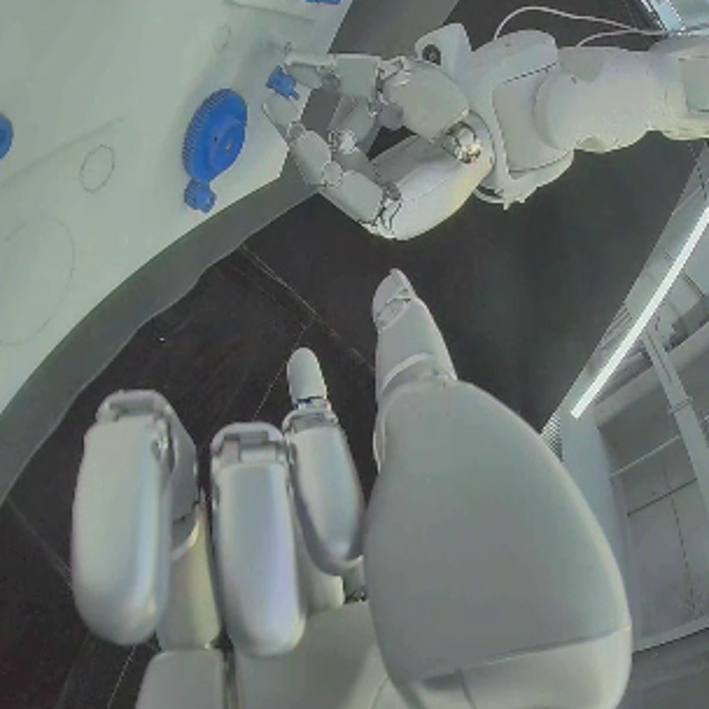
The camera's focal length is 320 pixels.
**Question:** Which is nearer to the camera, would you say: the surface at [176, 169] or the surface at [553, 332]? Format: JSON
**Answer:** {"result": "surface at [176, 169]"}

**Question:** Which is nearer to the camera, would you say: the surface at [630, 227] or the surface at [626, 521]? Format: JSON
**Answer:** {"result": "surface at [630, 227]"}

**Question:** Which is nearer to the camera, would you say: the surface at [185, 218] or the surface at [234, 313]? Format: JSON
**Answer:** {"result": "surface at [185, 218]"}

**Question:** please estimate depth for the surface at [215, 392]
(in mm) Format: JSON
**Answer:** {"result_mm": 824}

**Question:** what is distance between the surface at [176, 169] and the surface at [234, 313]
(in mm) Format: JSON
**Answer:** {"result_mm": 809}

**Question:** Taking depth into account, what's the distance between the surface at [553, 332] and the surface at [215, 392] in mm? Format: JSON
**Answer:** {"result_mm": 1078}

